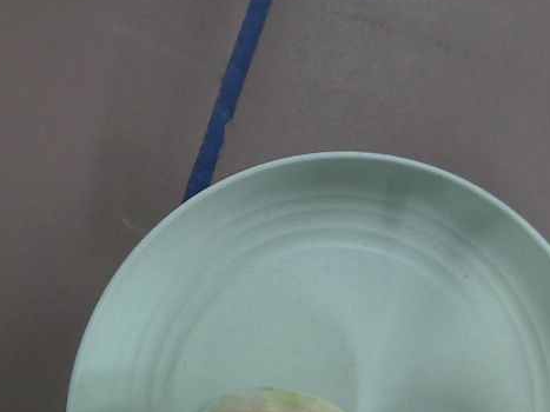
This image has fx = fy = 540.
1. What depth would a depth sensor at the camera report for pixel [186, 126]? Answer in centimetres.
Approx. 25.7 cm.
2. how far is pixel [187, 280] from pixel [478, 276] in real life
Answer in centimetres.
Approx. 13.1 cm.
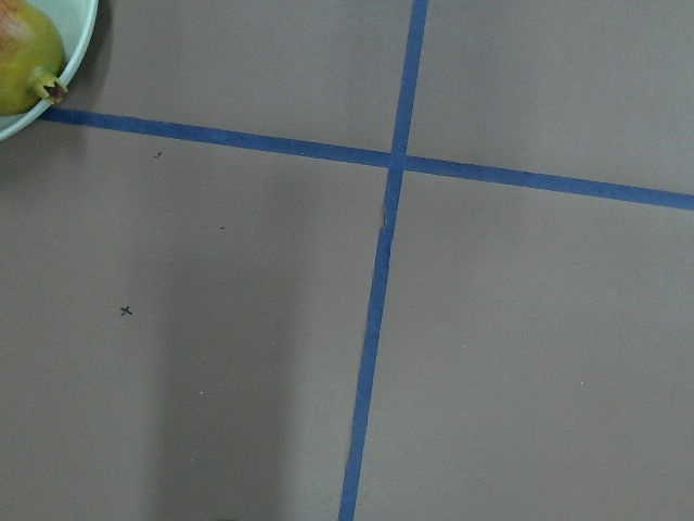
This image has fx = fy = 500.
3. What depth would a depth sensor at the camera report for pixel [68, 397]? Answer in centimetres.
Approx. 33.6 cm.
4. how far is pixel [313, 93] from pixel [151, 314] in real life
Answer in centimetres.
Approx. 18.3 cm.
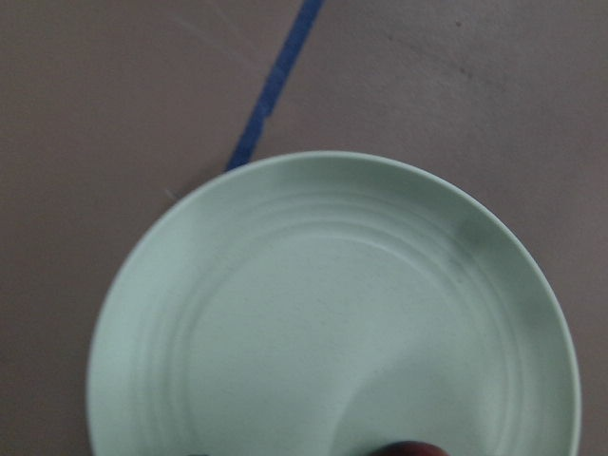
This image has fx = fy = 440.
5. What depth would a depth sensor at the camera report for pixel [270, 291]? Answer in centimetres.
Approx. 22.8 cm.
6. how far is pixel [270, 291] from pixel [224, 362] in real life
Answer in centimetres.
Approx. 4.3 cm.
